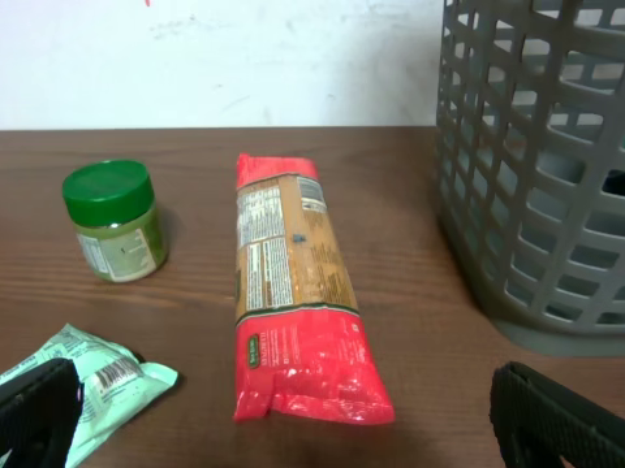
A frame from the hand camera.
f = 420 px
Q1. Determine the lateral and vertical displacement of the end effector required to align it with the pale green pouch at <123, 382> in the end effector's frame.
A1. Move 9 centimeters left and 11 centimeters down.

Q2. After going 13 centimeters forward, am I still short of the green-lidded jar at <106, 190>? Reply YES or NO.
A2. YES

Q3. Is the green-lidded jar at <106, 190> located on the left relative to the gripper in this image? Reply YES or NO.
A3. YES

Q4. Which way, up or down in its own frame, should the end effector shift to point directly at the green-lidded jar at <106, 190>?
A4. You'd move down.

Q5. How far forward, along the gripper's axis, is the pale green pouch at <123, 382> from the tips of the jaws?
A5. It's 11 centimeters.

